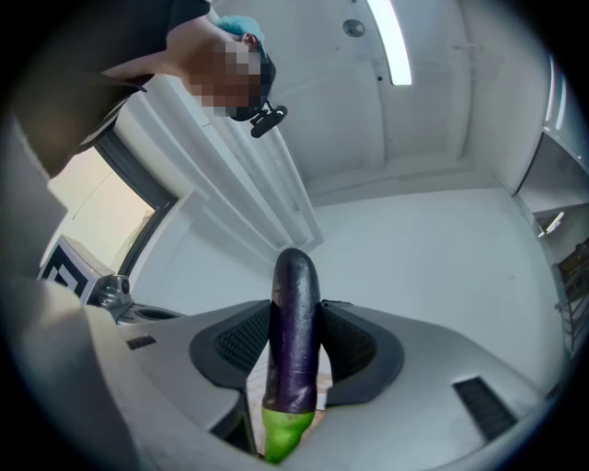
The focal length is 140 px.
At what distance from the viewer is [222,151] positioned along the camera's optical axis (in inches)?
30.67

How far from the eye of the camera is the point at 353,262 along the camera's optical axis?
118.5cm

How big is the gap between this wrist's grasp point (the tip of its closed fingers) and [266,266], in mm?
1388

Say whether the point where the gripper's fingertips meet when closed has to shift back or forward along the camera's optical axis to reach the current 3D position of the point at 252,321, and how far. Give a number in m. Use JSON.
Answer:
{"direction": "back", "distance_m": 0.030}

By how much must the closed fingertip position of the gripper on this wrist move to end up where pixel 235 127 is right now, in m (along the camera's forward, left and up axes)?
(0.532, 0.336, 0.647)

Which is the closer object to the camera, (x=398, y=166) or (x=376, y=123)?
(x=376, y=123)

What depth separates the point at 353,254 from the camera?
123.1cm

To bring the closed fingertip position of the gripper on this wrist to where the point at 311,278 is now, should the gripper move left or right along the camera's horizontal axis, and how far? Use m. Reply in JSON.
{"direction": "right", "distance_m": 0.020}

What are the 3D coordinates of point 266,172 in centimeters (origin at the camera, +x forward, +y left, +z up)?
(89.8, 20.1, 41.1)

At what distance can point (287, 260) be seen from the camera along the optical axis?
0.395ft

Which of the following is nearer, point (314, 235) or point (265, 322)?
point (265, 322)

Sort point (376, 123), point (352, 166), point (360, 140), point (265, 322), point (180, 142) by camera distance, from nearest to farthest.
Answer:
1. point (265, 322)
2. point (180, 142)
3. point (376, 123)
4. point (360, 140)
5. point (352, 166)

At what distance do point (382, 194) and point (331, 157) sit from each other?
1035 mm

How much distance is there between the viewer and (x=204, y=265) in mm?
791

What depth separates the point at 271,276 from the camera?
147.4cm

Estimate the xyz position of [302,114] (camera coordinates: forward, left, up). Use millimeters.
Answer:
(1654, -94, 1708)

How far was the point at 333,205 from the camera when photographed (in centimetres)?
171.8

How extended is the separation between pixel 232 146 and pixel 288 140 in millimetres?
1620

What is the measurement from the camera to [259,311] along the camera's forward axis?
8.5 centimetres

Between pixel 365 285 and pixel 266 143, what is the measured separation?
1.246 meters

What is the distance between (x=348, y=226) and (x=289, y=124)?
68.54 inches

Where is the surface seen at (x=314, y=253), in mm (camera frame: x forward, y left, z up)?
(1404, -189, -215)

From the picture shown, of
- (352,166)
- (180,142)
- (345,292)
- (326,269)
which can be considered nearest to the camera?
(180,142)

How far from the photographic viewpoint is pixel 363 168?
218.6 centimetres

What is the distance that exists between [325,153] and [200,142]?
194.0 centimetres

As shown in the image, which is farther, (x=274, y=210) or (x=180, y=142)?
(x=274, y=210)

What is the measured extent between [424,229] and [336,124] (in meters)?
1.808
